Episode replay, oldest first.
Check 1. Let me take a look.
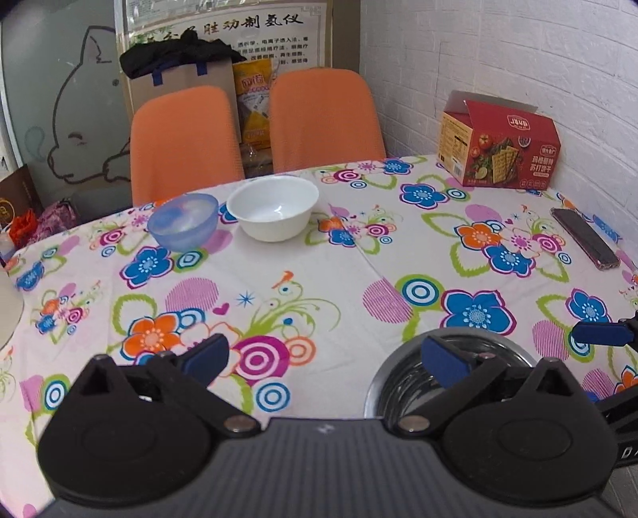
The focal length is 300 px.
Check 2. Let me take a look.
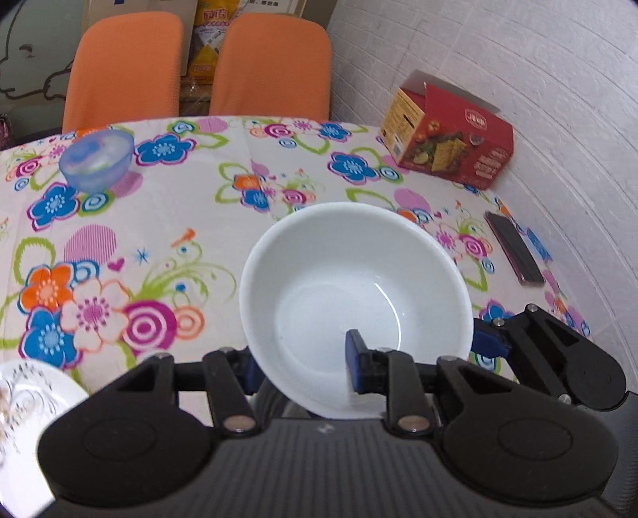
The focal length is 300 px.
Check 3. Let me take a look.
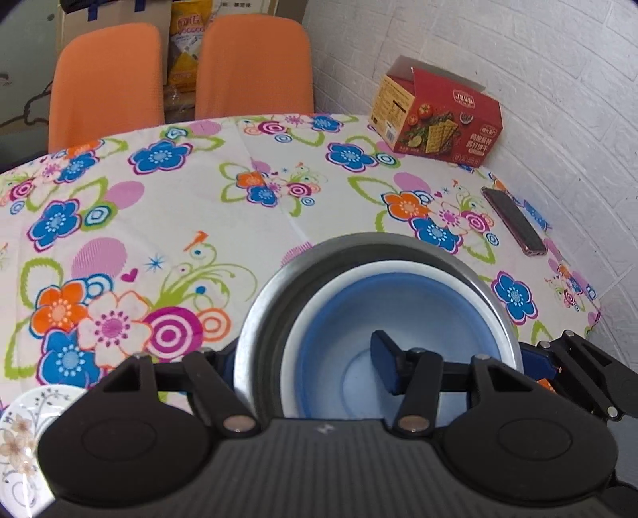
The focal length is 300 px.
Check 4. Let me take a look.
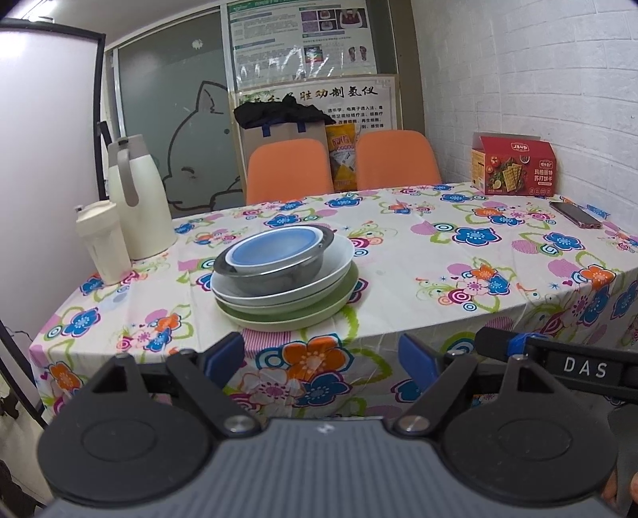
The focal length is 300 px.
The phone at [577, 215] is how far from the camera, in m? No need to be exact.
0.48

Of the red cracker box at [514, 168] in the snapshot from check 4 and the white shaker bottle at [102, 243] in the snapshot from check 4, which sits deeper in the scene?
red cracker box

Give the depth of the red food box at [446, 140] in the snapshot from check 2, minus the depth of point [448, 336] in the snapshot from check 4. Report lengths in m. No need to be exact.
0.15

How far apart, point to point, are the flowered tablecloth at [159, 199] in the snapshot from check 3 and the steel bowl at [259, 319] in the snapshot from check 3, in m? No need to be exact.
0.25

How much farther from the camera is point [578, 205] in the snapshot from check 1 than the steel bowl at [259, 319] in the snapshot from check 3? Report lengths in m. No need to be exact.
0.32

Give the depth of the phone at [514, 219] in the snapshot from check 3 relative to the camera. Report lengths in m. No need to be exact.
0.44

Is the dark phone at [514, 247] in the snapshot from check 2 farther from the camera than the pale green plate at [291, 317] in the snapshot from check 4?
Yes.

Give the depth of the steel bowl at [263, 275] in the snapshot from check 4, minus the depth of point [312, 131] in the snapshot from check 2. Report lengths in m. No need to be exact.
-0.18

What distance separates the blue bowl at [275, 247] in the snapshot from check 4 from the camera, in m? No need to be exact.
0.37

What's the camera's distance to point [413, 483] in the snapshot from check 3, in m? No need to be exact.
0.04

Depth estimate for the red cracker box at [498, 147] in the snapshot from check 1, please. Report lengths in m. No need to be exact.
0.43

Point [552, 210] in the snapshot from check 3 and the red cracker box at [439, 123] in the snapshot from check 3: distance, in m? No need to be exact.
0.28

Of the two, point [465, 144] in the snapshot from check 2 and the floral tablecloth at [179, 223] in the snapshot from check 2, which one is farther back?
point [465, 144] in the snapshot from check 2

